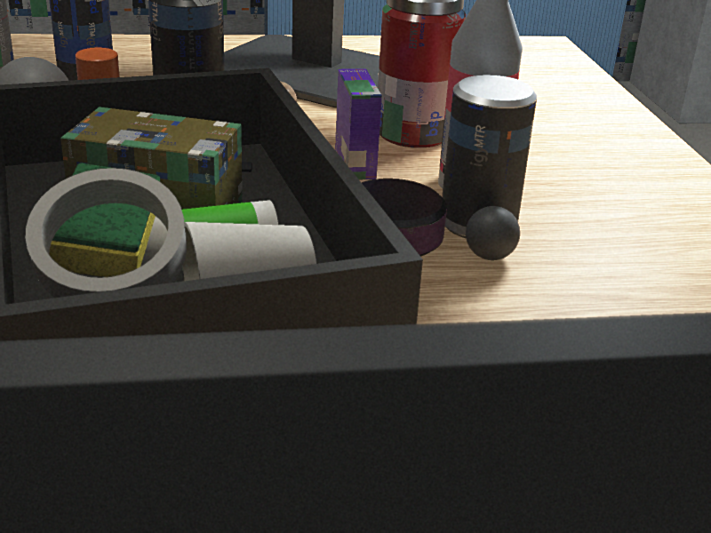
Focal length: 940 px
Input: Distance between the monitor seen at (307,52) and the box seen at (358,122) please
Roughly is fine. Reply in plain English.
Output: Straight-line distance, the monitor seen at (307,52) to the box seen at (358,122): 31 centimetres.
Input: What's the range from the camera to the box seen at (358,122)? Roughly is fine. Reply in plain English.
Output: Seen from the camera, the box seen at (358,122) lies at a depth of 84 centimetres.
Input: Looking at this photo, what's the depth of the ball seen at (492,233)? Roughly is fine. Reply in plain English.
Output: From the viewpoint of this photo, the ball seen at (492,233) is 72 centimetres away.
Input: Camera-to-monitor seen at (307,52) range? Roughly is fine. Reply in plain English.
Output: The distance from the camera to the monitor seen at (307,52) is 112 centimetres.
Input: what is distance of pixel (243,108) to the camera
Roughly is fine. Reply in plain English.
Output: The camera is separated from pixel (243,108) by 90 centimetres.
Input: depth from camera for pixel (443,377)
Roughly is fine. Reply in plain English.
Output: Relative to the camera, pixel (443,377) sits at a depth of 25 centimetres.
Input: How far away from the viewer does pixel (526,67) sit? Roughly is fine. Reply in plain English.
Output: The scene depth at pixel (526,67) is 118 centimetres.
